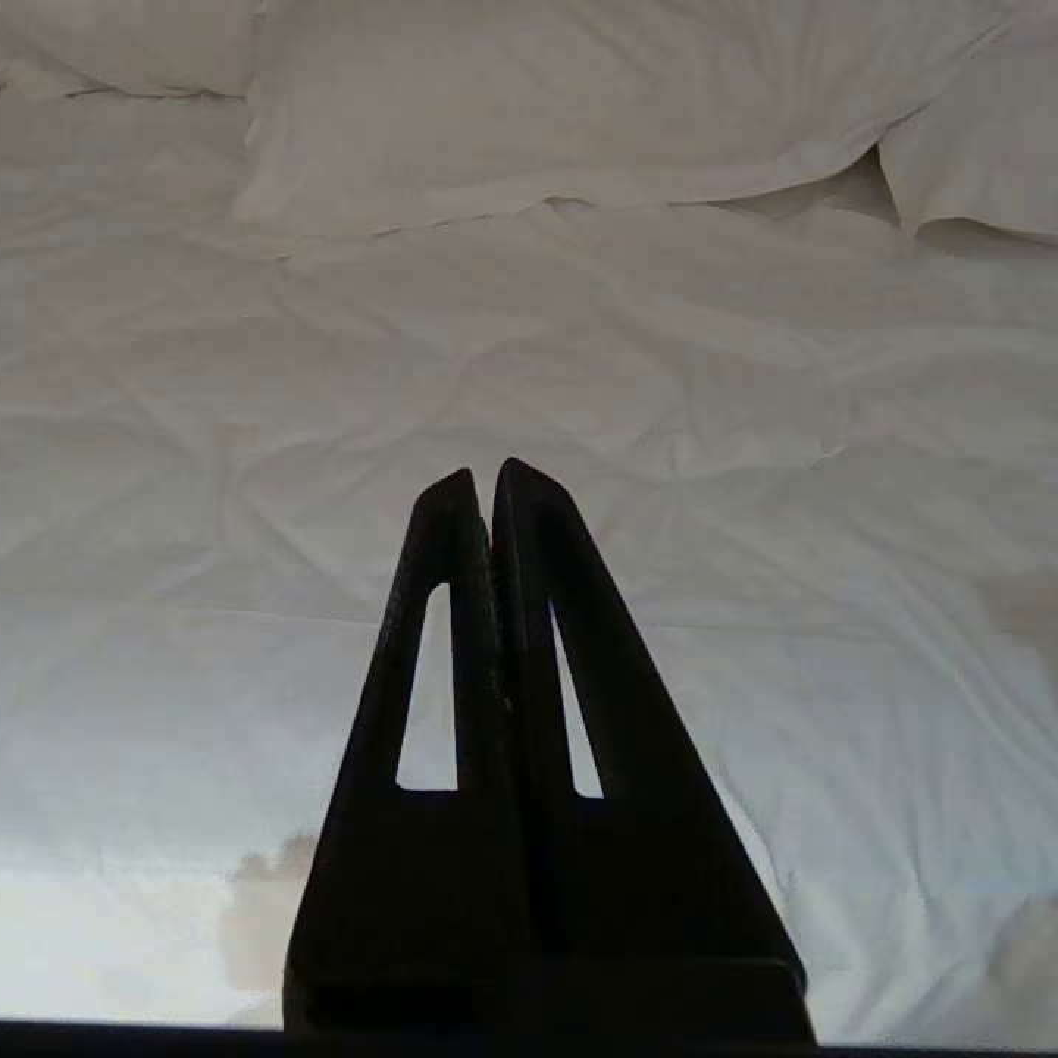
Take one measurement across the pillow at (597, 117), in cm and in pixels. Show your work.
Real span ≈ 60.7 cm
Endpoints: (253, 117), (900, 117)
Span in the image = 900 − 253 = 647 px
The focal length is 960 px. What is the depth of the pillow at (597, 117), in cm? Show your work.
Distance from the camera = focal length × real span ÷ span in the image = 960 × 60.7 ÷ 647 = 90.1 cm
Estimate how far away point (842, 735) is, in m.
0.500
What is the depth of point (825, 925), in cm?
45.6
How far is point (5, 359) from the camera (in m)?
0.754
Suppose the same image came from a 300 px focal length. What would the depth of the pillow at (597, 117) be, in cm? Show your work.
Distance from the camera = focal length × real span ÷ span in the image = 300 × 60.7 ÷ 647 = 28.1 cm
